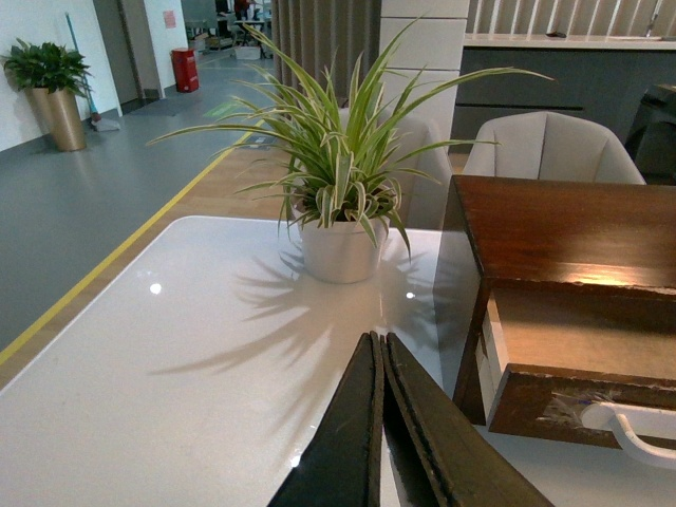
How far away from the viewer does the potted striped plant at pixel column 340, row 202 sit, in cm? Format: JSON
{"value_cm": 54.3}

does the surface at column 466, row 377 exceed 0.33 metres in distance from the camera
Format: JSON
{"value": true}

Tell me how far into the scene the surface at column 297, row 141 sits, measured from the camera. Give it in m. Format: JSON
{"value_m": 0.649}

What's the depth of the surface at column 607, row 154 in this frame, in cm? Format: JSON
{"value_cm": 108.8}

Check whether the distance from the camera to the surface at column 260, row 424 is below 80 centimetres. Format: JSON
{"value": true}

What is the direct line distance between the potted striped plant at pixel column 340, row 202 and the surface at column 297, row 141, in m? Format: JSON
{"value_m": 0.165}

